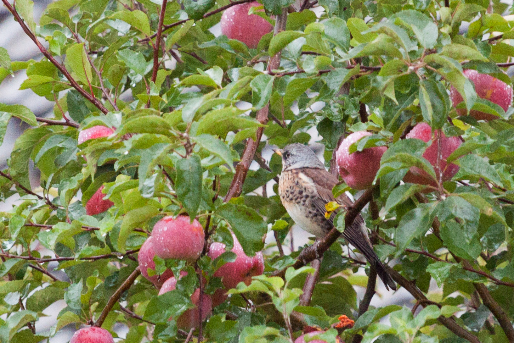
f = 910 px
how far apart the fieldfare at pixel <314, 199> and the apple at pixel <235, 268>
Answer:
425 mm
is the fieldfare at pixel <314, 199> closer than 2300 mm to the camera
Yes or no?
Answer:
Yes
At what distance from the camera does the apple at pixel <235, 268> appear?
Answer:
914 mm
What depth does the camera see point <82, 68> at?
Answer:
994 mm
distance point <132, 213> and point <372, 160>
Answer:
244 mm
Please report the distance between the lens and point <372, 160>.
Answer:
907 mm
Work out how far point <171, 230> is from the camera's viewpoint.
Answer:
838 mm
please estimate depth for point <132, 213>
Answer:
857 mm
